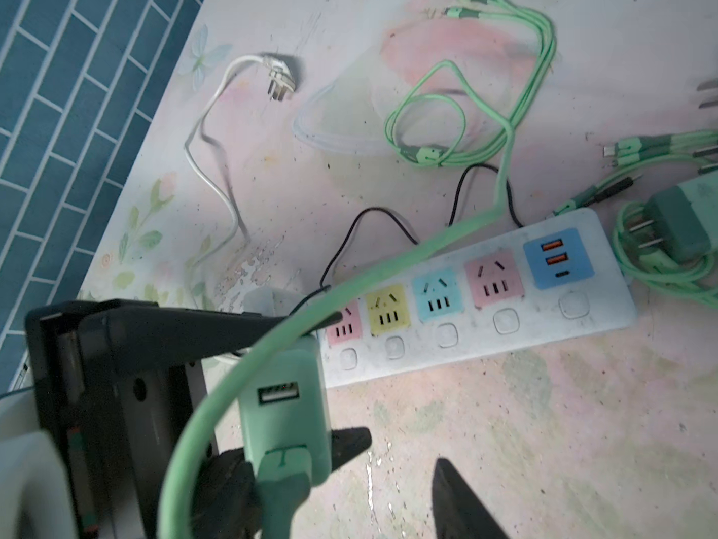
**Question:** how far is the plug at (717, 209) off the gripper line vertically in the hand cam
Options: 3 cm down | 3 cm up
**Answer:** 3 cm up

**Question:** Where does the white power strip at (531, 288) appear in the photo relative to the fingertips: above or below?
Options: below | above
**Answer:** above

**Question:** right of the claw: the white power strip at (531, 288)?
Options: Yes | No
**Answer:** Yes

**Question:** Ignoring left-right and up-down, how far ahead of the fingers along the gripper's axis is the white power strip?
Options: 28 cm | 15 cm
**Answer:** 15 cm

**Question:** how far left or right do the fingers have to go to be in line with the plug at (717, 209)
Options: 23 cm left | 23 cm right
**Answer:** 23 cm right

